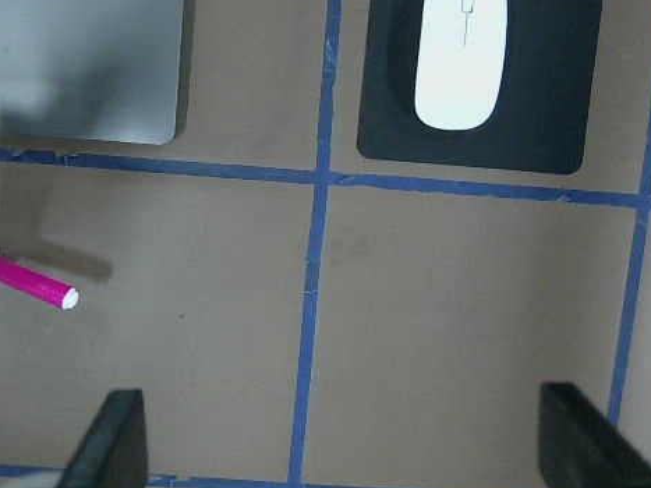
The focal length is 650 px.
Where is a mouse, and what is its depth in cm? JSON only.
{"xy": [462, 48], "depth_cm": 43.8}
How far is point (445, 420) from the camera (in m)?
0.491
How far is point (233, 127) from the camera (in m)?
0.462
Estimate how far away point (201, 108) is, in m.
0.460
